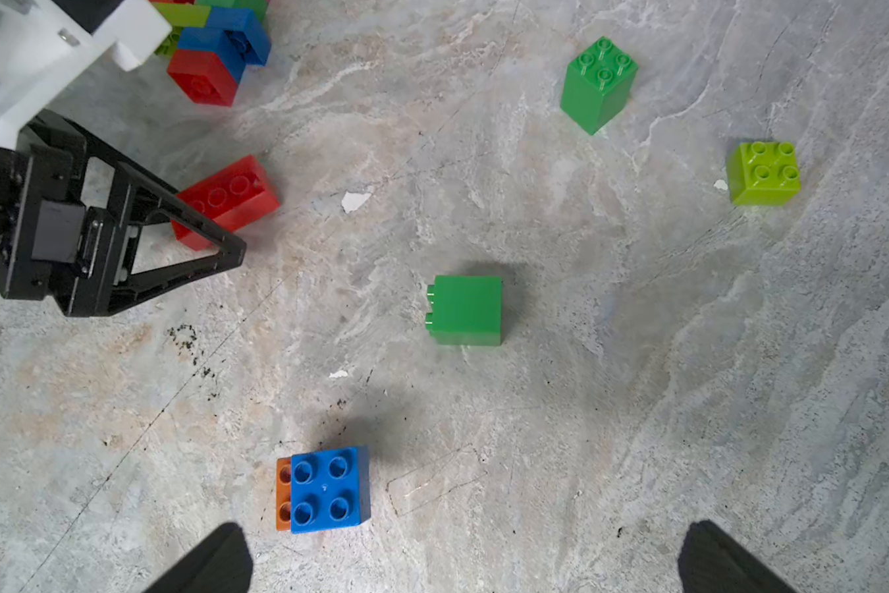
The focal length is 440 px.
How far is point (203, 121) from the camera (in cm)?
34.3
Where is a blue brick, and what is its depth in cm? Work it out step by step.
Location: (329, 488)
Opposite edges: (291, 491), (368, 488)
Apparent span = √((368 − 291)² + (491 − 488)²) = 77 px
Actual span ≈ 3.6 cm
Distance = focal length × actual span ÷ apparent span = 440 × 3.6 ÷ 77 = 20.6 cm
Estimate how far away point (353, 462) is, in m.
0.21
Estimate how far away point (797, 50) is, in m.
0.33
